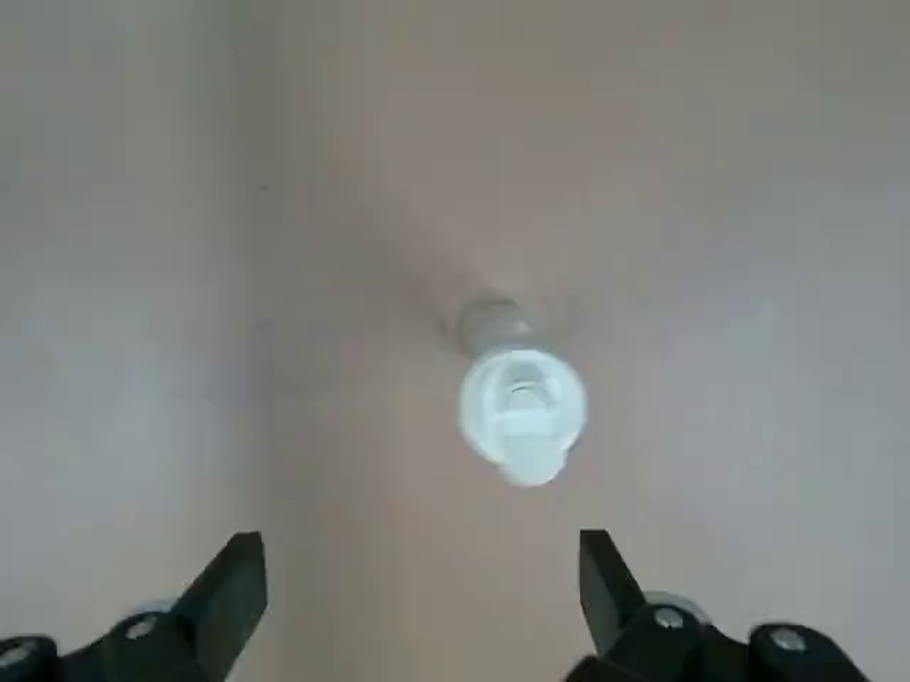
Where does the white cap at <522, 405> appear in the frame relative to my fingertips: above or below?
In the frame, the white cap at <522, 405> is above the fingertips.
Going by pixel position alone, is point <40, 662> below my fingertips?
Yes.
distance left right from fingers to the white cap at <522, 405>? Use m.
Looks like 0.037 m right.
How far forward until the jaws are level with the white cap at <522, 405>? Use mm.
87 mm more.
